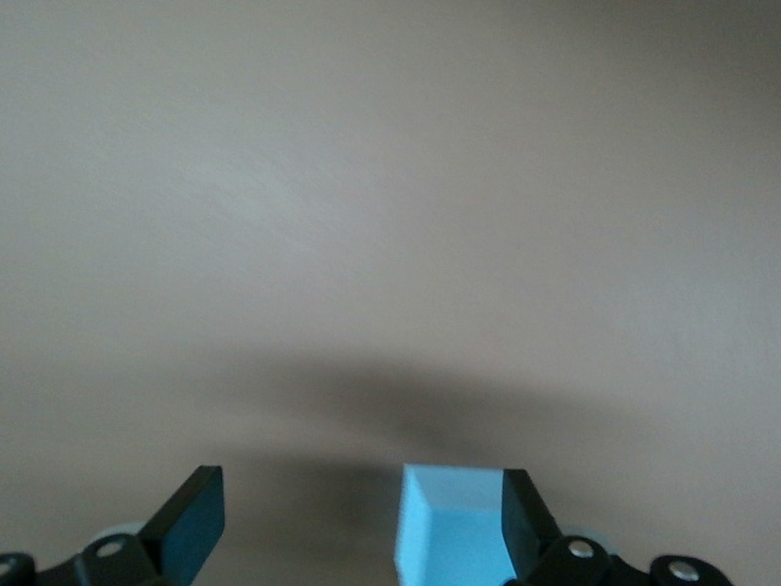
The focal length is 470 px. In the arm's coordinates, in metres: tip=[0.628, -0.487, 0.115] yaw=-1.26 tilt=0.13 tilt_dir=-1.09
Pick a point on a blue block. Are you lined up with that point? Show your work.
Blue block: at (448, 540)
Spot straight below the gripper: (352, 389)
Error right in the image ≈ 0.033 m
Error up in the image ≈ -0.037 m
Image right, in the arm's axes = (cos(yaw), sin(yaw)) = (cos(-1.26), sin(-1.26)) = (0.306, -0.952)
Image up, in the arm's axes = (-sin(yaw), cos(yaw)) = (0.952, 0.306)
Move = error right * image right + error up * image up = 0.033 * (0.306, -0.952) + (-0.037) * (0.952, 0.306) = (-0.025, -0.043) m
New position = tip + move = (0.628, -0.487) + (-0.025, -0.043) = (0.603, -0.530) m
Length of the move = sqrt((-0.025)^2 + (-0.043)^2) = 0.050 m
Lined up (within 0.02 m)? 0.050 >= 0.02, so no
